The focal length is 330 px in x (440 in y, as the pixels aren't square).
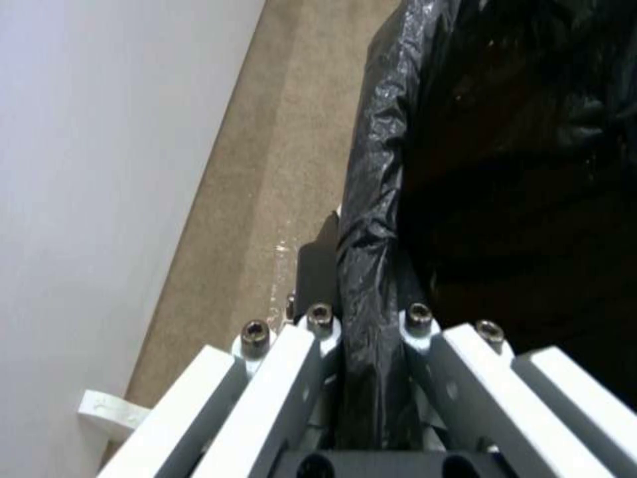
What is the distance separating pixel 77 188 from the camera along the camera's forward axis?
40.6 centimetres

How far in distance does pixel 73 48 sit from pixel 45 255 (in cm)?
19.1

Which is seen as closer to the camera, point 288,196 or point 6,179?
point 6,179

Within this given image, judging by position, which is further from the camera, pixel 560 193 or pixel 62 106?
pixel 62 106

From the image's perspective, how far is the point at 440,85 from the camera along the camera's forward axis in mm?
157

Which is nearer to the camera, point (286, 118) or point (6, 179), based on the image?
point (6, 179)

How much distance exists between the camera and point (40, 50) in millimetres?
352

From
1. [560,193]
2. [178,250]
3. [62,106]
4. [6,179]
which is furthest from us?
[178,250]

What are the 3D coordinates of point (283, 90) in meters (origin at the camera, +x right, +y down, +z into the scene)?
(-0.103, -0.315, 0.915)

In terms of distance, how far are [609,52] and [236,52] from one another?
902 mm

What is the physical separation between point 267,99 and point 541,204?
2.612ft

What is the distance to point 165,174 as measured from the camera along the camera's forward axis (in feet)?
1.954

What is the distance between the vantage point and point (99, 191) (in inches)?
17.36

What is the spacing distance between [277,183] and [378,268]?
659 mm

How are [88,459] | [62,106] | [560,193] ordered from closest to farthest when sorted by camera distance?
[560,193] → [62,106] → [88,459]

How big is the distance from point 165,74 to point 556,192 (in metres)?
0.611

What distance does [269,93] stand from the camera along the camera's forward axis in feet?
2.971

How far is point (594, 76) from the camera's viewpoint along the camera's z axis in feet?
0.563

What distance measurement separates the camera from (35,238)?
0.353 m

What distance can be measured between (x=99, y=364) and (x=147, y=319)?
0.355 feet

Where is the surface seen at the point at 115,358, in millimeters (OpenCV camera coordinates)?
(-306, 134, 483)

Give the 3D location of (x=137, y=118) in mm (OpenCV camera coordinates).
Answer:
(-290, -144, 511)

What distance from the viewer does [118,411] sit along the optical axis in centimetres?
43.6
